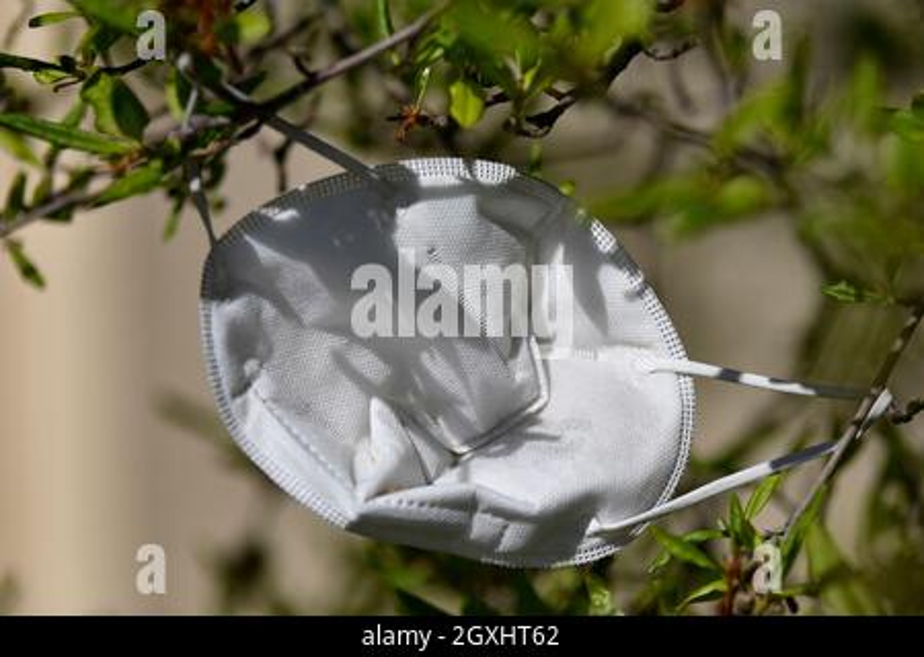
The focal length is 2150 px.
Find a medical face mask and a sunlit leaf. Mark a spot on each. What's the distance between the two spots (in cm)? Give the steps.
Medical face mask: at (454, 364), depth ~ 59.1 cm
Sunlit leaf: at (684, 551), depth ~ 57.8 cm
Offset across the image ~ 8.0 cm
Depth offset = 59.1 - 57.8 = 1.3 cm
Straight-line distance = sqrt(offset across the image**2 + depth offset**2) = sqrt(8.0**2 + 1.3**2) = 8.1 cm
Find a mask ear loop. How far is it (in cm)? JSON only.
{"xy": [742, 475], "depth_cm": 58.2}
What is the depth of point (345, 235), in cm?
57.5
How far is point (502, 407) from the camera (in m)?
0.601
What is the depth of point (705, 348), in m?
0.885
